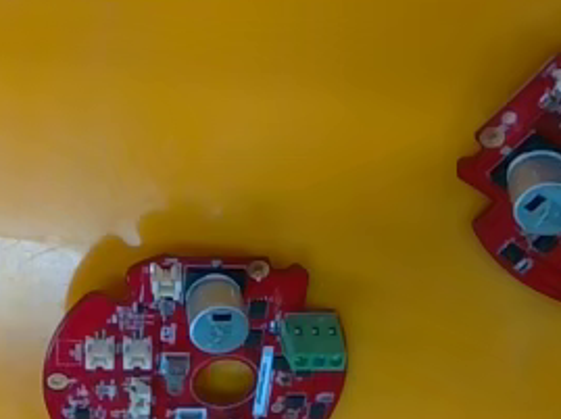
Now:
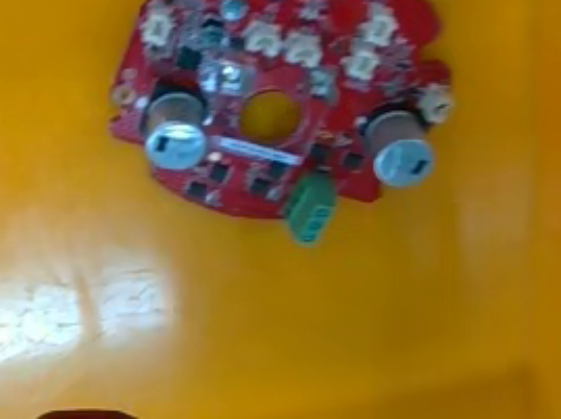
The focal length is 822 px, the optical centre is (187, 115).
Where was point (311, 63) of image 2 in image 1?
out of view
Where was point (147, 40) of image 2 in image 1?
[557, 90]
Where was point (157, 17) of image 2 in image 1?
out of view
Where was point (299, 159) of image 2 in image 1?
out of view
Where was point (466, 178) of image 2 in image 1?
out of view
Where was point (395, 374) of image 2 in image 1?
out of view
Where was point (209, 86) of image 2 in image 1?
out of view
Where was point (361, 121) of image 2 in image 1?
out of view
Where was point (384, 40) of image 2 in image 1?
out of view
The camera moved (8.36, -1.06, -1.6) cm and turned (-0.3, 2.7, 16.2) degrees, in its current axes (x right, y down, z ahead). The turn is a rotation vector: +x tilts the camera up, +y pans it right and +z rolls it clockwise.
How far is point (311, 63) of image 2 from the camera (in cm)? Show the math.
Same point in image 1: out of view, so can't triangulate
Estimated depth ~ 21.8 cm
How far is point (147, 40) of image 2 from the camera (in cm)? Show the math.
Same point in image 1: (557, 90)
Lens distortion: small
Corrected for the turn = (557, 90) rotated by (0.3, -2.7, -16.2) degrees = (490, -9)
Parallax in x = 490 - 147 = 343 px
Pixels from centre = 490 - 187 = 303 px
Depth = (focal length * move right - pixels from centre * move ahead) / parallax = (822 * 8.36 - 303 * (-1.6)) / 343 = (6871.92 - (-484.8)) / 343 = 7356.72 / 343 = 21.4 cm
